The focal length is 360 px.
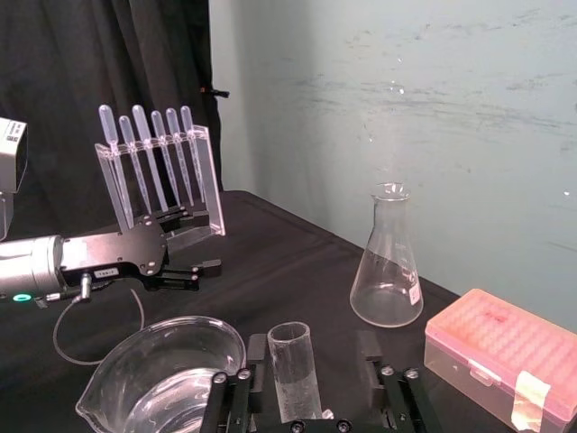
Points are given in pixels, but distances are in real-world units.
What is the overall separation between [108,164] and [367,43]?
56.8cm

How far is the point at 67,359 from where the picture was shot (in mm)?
390

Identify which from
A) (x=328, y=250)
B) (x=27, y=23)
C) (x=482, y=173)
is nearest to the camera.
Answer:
(x=328, y=250)

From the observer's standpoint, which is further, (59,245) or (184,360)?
(59,245)

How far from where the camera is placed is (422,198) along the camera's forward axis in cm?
75.9

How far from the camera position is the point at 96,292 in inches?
19.81

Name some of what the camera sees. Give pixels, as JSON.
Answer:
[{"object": "test tube", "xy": [294, 369]}]

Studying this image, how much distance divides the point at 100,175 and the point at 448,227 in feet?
3.26

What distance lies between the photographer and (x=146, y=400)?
9.34 inches

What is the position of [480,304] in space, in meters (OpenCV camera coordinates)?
(0.182, 0.080, 0.342)

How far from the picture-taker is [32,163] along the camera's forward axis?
1.00 meters

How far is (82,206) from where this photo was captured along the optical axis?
109.9 centimetres

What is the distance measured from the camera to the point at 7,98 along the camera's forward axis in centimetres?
93.0

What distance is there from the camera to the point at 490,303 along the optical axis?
0.34 m

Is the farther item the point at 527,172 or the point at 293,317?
the point at 527,172

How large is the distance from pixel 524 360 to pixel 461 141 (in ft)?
1.52

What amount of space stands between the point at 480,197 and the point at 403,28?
0.35 metres

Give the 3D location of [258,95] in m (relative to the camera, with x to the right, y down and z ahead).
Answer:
(-0.110, -0.414, 1.154)
